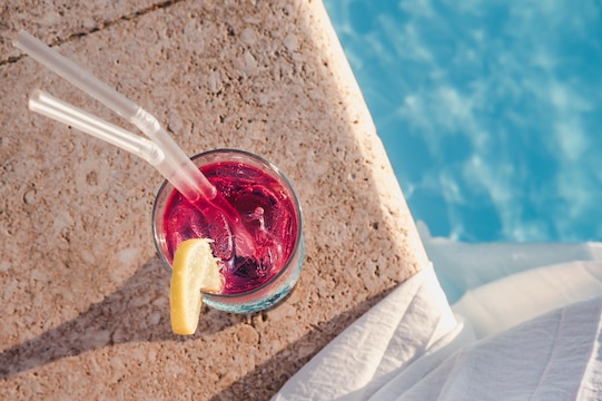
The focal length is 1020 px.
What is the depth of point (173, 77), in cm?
68.1
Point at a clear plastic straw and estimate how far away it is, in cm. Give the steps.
Location: (128, 111)
Opposite edges: (21, 31), (215, 194)
Span in pixels = √((215 - 21)² + (194 - 31)²) = 253 px
Actual span ≈ 12.1 cm
Distance from the camera = focal length × actual span / span in pixels = 1020 × 12.1 / 253 = 48.8 cm
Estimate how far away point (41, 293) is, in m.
0.67
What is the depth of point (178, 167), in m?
0.51
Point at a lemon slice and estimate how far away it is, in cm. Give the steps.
Location: (191, 283)
Opposite edges: (180, 333), (200, 238)
Span in pixels = √((200 - 180)² + (333 - 238)²) = 97 px
Actual span ≈ 4.7 cm
Distance from the camera = focal length × actual span / span in pixels = 1020 × 4.7 / 97 = 49.4 cm
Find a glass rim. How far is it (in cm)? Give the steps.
Location: (295, 206)
Opposite edges: (165, 181), (297, 254)
Span in pixels = √((297 - 165)² + (254 - 181)²) = 151 px
Actual span ≈ 8.2 cm
Distance from the camera = focal length × actual span / span in pixels = 1020 × 8.2 / 151 = 55.4 cm
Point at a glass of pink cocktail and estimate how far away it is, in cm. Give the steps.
Location: (238, 228)
Opposite edges: (193, 157), (283, 297)
Span in pixels = √((283 - 193)² + (297 - 157)²) = 166 px
Actual span ≈ 9.1 cm
Distance from the camera = focal length × actual span / span in pixels = 1020 × 9.1 / 166 = 55.9 cm
